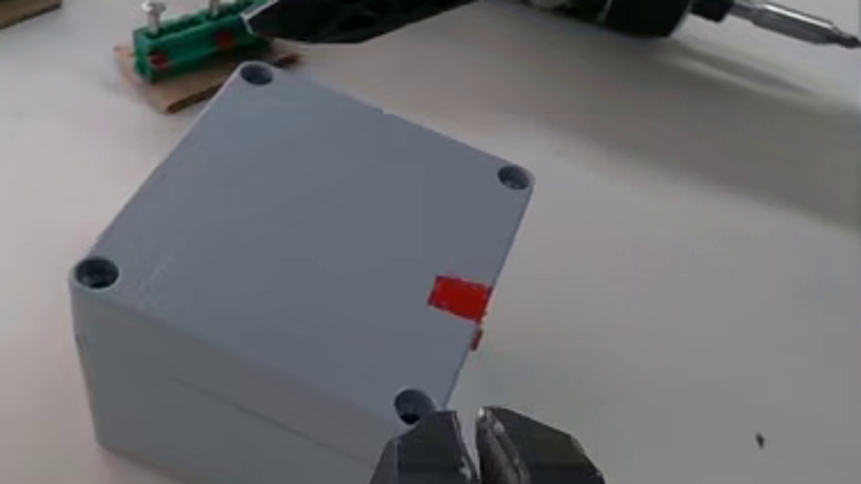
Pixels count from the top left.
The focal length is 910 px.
Operator: To bring the lid to the middle of the view, should the viewport pan right or left?
Robot: left
Operator: Would shoving the lid leftward bring it closer to the middle of the picture?
Robot: no
